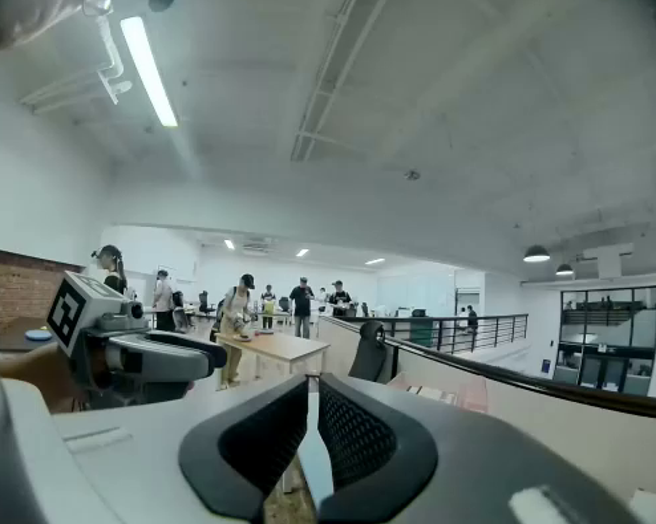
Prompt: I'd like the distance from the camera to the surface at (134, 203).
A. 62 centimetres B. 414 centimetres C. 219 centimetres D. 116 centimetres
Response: C

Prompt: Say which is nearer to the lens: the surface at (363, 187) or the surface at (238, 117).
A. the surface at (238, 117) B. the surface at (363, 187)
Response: A

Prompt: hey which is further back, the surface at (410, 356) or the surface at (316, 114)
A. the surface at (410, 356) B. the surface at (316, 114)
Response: B

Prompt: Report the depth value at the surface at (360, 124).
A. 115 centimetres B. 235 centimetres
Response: B

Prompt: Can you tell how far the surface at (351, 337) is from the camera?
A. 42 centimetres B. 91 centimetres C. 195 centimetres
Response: C

